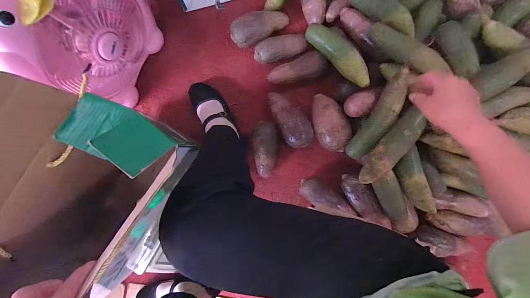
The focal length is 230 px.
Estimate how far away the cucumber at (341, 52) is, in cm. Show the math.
Edge pixels: (308, 25), (369, 84)
Actual span ≈ 21.7 cm
Apparent span = √((369 - 308)² + (84 - 25)²) = 85 px
Distance from the camera = focal length · actual span / apparent span = 230 · 21.7 / 85 = 58.7 cm
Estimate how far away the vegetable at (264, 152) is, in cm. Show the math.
Edge pixels: (264, 120), (266, 178)
Actual span ≈ 16.2 cm
Apparent span = √((266 - 264)² + (178 - 120)²) = 58 px
Distance from the camera = focal length · actual span / apparent span = 230 · 16.2 / 58 = 64.2 cm
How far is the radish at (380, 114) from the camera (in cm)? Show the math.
Edge pixels: (408, 71), (352, 158)
Actual span ≈ 25.3 cm
Apparent span = √((408 - 352)² + (158 - 71)²) = 103 px
Distance from the camera = focal length · actual span / apparent span = 230 · 25.3 / 103 = 56.5 cm
